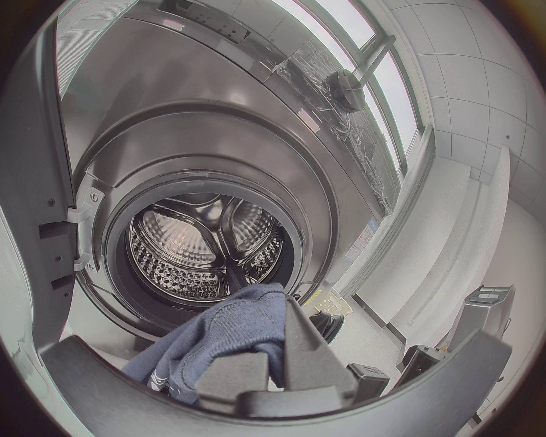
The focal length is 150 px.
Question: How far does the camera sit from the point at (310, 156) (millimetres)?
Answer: 172

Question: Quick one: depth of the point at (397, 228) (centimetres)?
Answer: 161.6

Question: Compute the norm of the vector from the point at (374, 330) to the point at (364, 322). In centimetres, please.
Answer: 15.6

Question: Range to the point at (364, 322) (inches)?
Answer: 54.2

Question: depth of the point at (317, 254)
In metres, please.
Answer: 0.267

